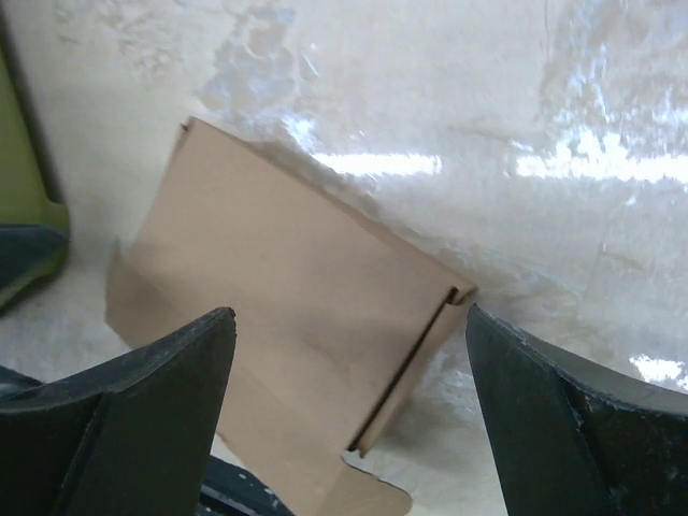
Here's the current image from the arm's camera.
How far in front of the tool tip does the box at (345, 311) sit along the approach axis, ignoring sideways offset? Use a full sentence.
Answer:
Depth-wise, along the approach, the box at (345, 311) lies in front of the fingers by 1.0 inches.
